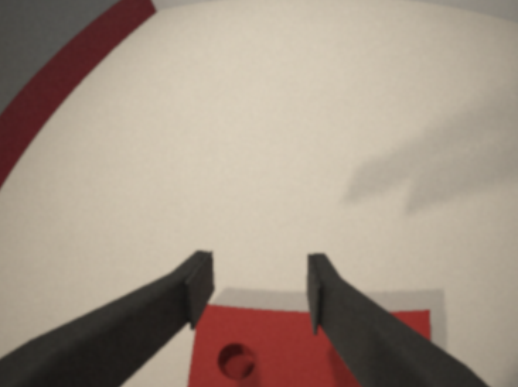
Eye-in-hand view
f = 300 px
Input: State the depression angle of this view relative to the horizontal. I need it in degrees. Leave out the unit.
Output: 54
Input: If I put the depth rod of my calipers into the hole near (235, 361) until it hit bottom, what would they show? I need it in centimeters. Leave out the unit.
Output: 1
